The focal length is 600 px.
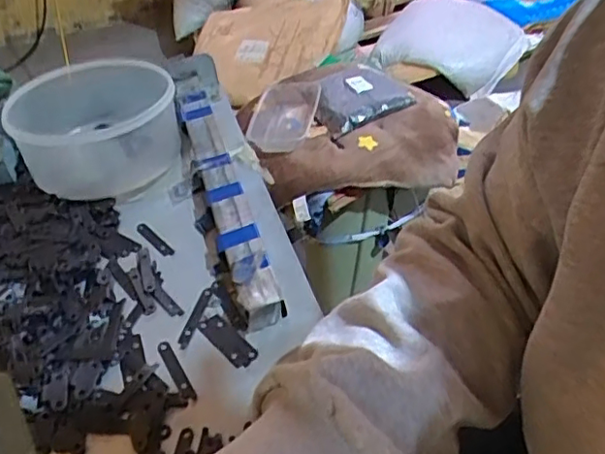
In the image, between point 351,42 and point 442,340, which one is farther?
point 351,42

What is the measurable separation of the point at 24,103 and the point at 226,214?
271 millimetres

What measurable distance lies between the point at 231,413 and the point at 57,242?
0.232 m

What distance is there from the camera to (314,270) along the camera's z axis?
4.199ft

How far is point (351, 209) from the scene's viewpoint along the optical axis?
105.1 cm

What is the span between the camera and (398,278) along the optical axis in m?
0.344

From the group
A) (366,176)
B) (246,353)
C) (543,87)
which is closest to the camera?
(543,87)

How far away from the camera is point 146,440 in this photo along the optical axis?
37.1cm

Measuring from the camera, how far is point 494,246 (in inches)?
13.77

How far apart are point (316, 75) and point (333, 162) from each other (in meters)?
0.260

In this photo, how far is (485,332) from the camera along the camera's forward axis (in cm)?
33.8

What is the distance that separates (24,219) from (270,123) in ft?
2.039

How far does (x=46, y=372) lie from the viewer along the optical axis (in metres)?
0.405

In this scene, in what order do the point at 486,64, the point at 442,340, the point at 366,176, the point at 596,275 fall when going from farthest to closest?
the point at 486,64 > the point at 366,176 > the point at 442,340 > the point at 596,275

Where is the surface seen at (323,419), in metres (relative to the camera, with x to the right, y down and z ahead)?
(0.010, 0.090, 0.280)

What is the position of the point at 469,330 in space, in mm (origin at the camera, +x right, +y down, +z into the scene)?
(93, 58, 336)

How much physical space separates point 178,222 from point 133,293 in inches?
3.43

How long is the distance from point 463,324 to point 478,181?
9.4 cm

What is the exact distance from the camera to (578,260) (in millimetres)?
257

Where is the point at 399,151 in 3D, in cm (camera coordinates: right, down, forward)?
(16.5, -12.7, 101.8)

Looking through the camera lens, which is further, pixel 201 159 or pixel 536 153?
pixel 201 159

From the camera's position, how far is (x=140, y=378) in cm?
40.1

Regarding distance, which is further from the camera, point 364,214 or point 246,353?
point 364,214
